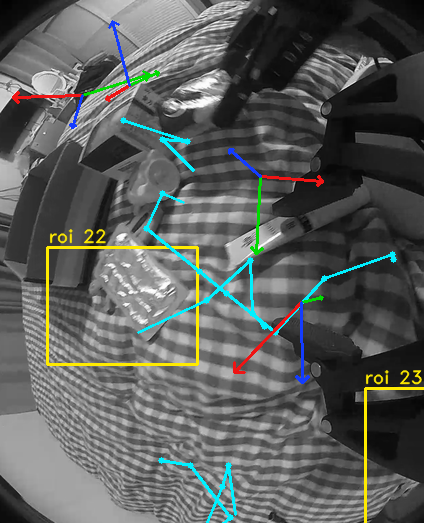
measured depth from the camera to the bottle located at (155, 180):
18 cm.
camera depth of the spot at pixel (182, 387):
16 cm.
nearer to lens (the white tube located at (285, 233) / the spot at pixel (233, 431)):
The white tube located at (285, 233).
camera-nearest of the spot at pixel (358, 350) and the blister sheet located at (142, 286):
The spot at pixel (358, 350).
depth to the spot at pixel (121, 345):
19 cm.
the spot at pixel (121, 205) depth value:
25 cm.
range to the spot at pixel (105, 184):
25 cm.
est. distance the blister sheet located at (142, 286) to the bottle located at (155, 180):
10 cm.
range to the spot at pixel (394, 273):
8 cm.
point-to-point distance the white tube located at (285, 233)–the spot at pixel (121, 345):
20 cm.
